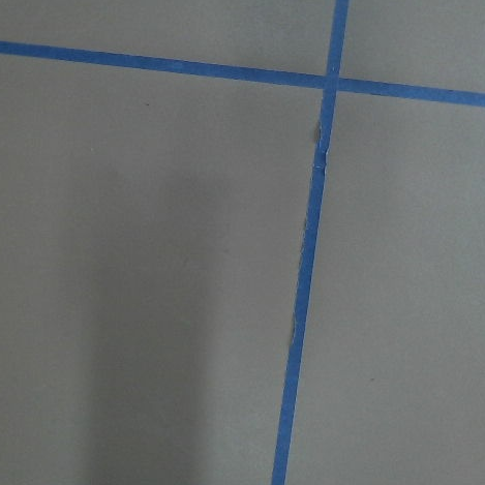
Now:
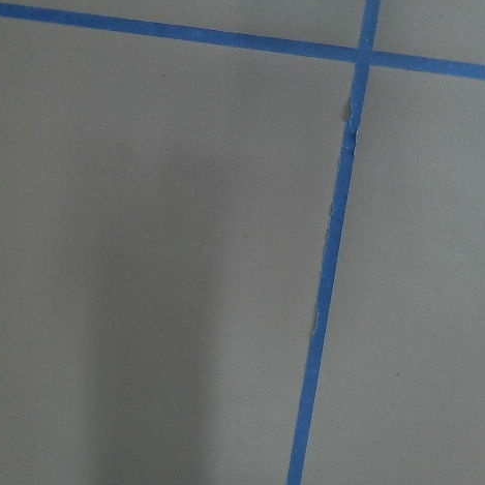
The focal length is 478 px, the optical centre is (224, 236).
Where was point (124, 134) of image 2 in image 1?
[111, 159]
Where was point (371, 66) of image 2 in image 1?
[338, 92]
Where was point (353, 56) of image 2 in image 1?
[321, 83]
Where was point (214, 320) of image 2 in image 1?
[198, 331]
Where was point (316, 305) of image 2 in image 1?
[294, 315]
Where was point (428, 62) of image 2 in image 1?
[390, 87]
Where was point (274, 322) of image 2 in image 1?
[255, 332]
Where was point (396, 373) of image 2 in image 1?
[372, 378]
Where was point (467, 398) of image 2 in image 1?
[440, 401]
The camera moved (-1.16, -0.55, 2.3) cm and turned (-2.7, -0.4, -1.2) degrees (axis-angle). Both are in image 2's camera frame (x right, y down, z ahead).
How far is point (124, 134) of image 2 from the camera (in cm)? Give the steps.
Same point in image 1: (111, 159)
Lens distortion: small
Without the rotation = (111, 159) rotated by (2.7, 0.4, 1.2) degrees = (115, 133)
Shift in x = 115 - 124 = -9 px, too small to triangulate
Depth ≈ 35.3 cm
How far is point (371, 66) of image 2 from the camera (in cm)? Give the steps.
Same point in image 1: (338, 92)
Lens distortion: small
Without the rotation = (338, 92) rotated by (2.7, 0.4, 1.2) degrees = (347, 69)
Shift in x = 347 - 371 = -24 px
Pixels from centre = 347 - 224 = 123 px
Depth = (focal length · move right - pixels from centre · move ahead) / shift = (478 · (-1.16) - 123 · 2.3) / (-24) = (-554.48 - 282.9) / (-24) = -837.38 / (-24) = 34.9 cm
